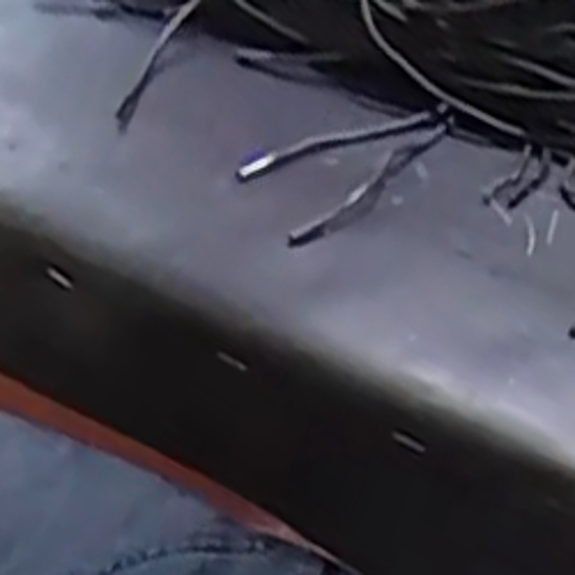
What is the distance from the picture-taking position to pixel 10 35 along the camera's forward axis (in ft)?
1.890

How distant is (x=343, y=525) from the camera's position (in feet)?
1.399

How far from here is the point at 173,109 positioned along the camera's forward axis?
0.520 m

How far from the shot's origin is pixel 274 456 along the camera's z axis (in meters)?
0.435

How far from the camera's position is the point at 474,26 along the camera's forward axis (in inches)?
20.98

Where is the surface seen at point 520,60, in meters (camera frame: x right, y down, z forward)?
(0.088, -0.086, 0.523)

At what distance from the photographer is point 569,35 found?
20.52 inches

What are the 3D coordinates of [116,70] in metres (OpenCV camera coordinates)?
(-0.066, -0.084, 0.550)

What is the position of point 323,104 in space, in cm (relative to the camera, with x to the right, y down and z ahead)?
(1.4, -7.0, 53.6)

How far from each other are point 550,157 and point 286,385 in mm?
147

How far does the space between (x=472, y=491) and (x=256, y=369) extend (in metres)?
0.079

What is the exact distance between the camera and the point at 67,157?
0.503 m

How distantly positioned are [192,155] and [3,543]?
0.155m

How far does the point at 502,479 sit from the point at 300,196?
0.138m

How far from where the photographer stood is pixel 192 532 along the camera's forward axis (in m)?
0.524

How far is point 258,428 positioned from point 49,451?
4.22 inches

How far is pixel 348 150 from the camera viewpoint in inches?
19.93

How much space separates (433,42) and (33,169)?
0.515 feet
